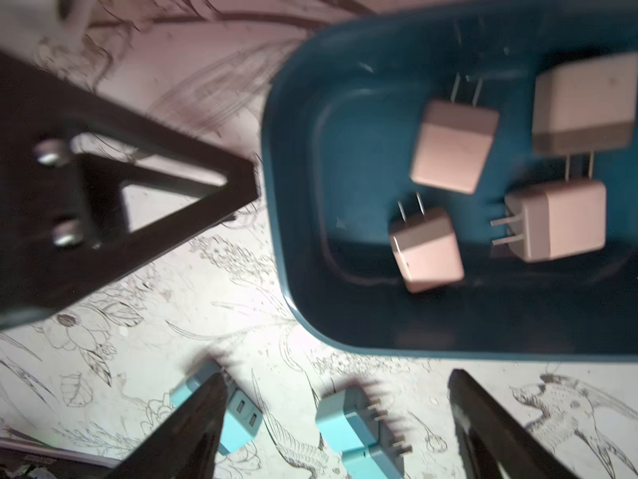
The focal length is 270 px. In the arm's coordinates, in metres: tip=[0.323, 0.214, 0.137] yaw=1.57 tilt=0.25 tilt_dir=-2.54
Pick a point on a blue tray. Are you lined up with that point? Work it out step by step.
Blue tray: at (632, 301)
Going straight down, the gripper lands at: (362, 261)
Gap right in the image: about 0.172 m
Gap up in the image: about -0.007 m
Image right, in the arm's axes = (cos(yaw), sin(yaw)) = (cos(1.57), sin(1.57)) = (0.001, 1.000)
Image up, in the arm's axes = (-sin(yaw), cos(yaw)) = (-1.000, 0.001)
Move = gap right * image right + gap up * image up = 0.172 * (0.001, 1.000) + (-0.007) * (-1.000, 0.001) = (0.007, 0.172) m
Target = tip + move = (0.323, 0.214) + (0.007, 0.172) = (0.330, 0.386) m
Distance to move = sqrt(0.007^2 + 0.172^2) = 0.172 m
Lined up (within 0.02 m)? 0.172 >= 0.02, so no
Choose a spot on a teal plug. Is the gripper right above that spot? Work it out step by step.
Teal plug: at (377, 461)
Going straight down, the gripper lands at: (362, 261)
Gap right in the image: about 0.019 m
Gap up in the image: about -0.167 m
Image right, in the arm's axes = (cos(yaw), sin(yaw)) = (cos(1.57), sin(1.57)) = (0.001, 1.000)
Image up, in the arm's axes = (-sin(yaw), cos(yaw)) = (-1.000, 0.001)
Move = gap right * image right + gap up * image up = 0.019 * (0.001, 1.000) + (-0.167) * (-1.000, 0.001) = (0.167, 0.019) m
Target = tip + move = (0.323, 0.214) + (0.167, 0.019) = (0.490, 0.233) m
Distance to move = sqrt(0.167^2 + 0.019^2) = 0.168 m
Lined up (within 0.02 m)? 0.168 >= 0.02, so no
